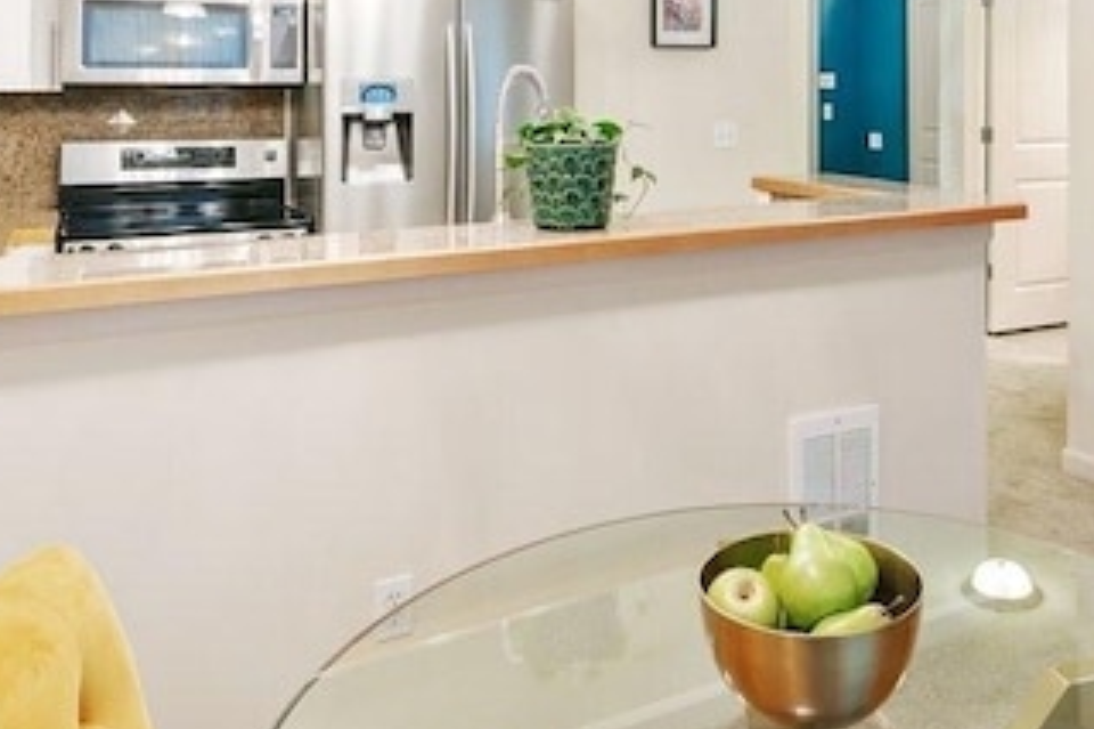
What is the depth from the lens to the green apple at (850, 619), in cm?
111.3
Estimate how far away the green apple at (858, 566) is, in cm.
119.2
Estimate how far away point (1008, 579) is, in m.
1.881
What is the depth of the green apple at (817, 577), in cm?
115.2
